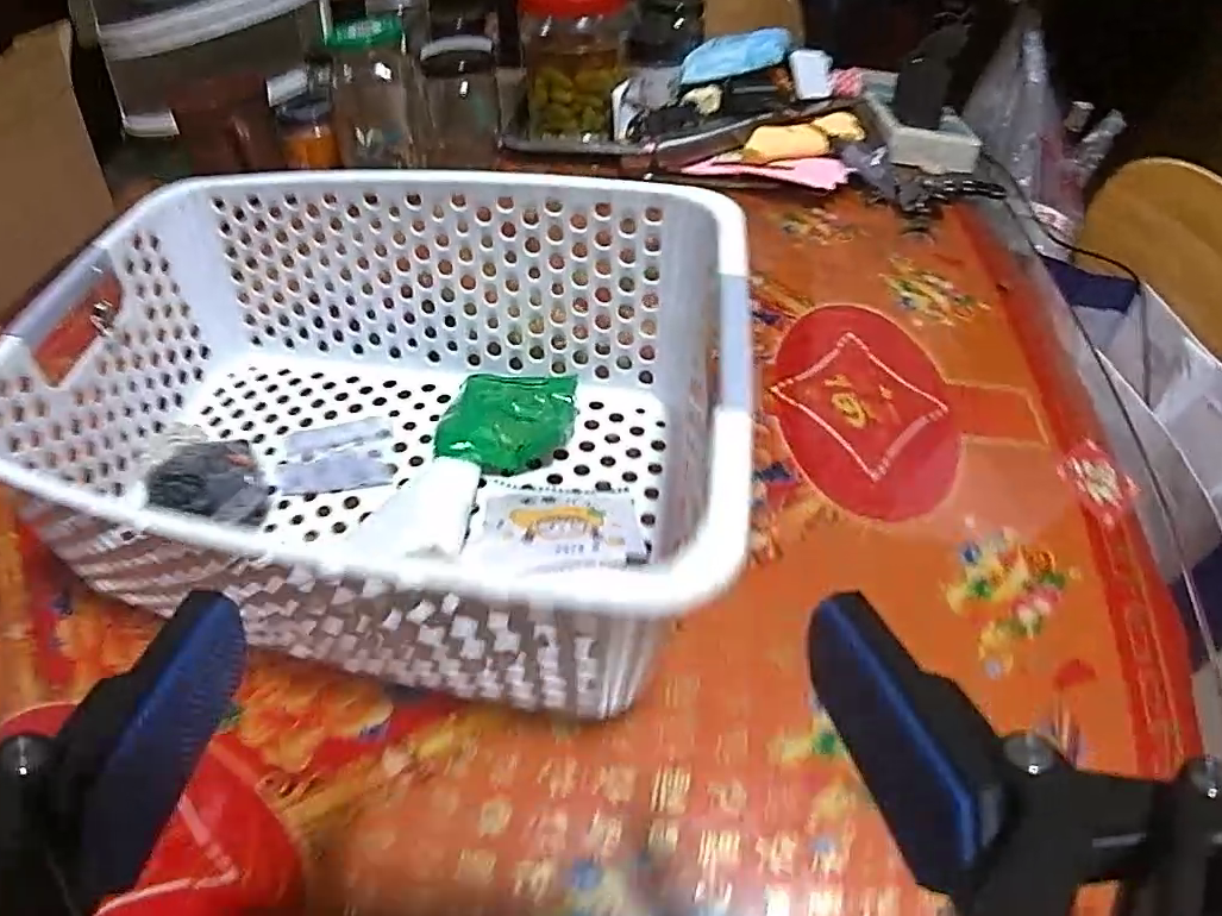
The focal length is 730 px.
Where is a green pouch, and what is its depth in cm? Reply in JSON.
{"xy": [506, 416], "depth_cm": 35.7}
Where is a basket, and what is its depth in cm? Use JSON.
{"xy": [417, 587], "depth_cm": 17.6}
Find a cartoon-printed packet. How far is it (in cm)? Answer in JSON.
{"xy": [559, 527], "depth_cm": 29.5}
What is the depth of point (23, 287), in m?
0.521
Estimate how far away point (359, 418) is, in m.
0.380
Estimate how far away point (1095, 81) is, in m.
0.621
